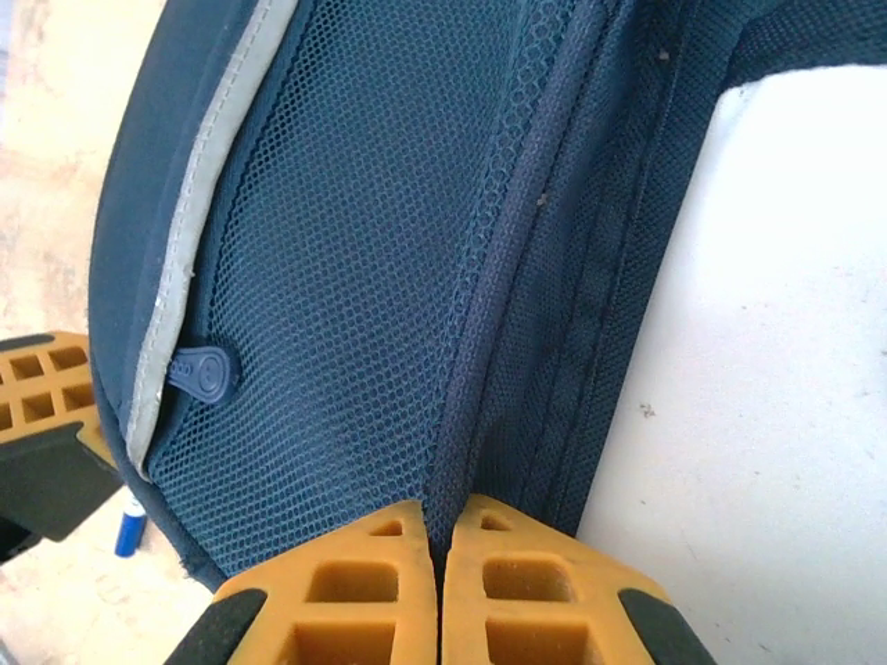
Would it be accurate to say the zip slider at (204, 373) is farther from the camera than the blue-capped marker at (133, 522)?
[1] yes
[2] no
=> 2
Suppose the gripper picks items starting from the bottom of the frame and working up. Which of the blue-capped marker at (133, 522) or the zip slider at (204, 373) does it pick first?
[1] the blue-capped marker
[2] the zip slider
=> 1
Should a planner that only sees the left half of the picture be able to grasp the zip slider at (204, 373)?
[1] no
[2] yes
=> 2
Is the blue-capped marker at (133, 522) most distant from the right or left edge of the photo?
[1] right
[2] left
=> 1
